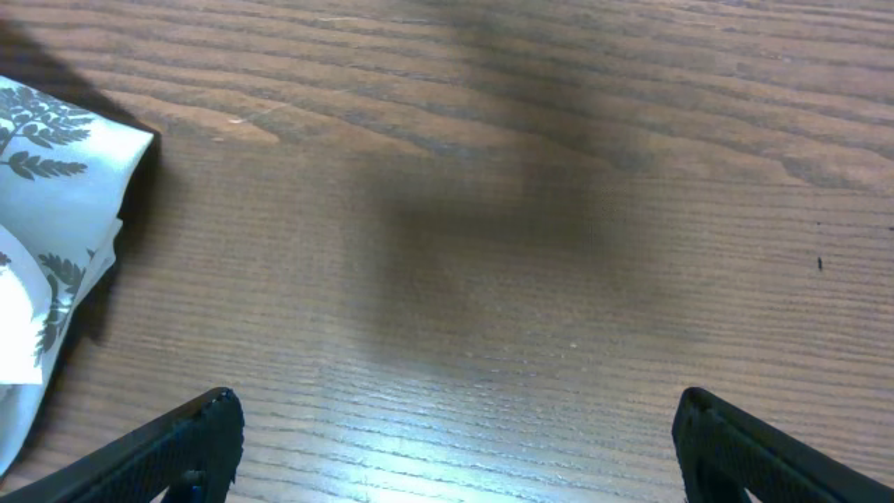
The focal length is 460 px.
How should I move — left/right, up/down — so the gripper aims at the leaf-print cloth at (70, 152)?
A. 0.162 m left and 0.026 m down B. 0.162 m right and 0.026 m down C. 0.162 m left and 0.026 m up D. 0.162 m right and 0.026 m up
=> C
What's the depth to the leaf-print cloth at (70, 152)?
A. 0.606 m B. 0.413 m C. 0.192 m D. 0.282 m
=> C
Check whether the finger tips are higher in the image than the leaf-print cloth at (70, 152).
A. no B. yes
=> A
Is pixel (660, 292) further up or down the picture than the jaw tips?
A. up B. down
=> A
